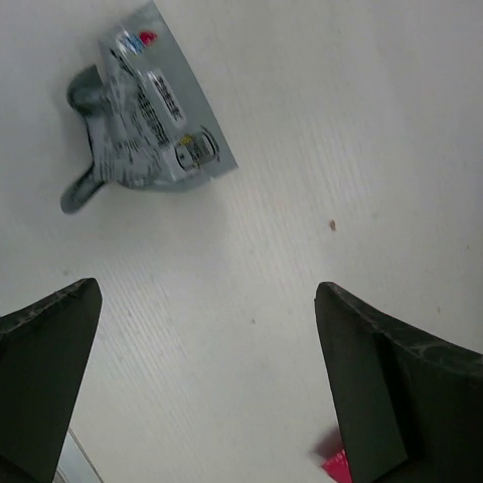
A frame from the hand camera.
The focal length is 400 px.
How far left/right must the TCP travel to sit in line with the red packet seen at (335, 467)? Answer: right by 0.089 m
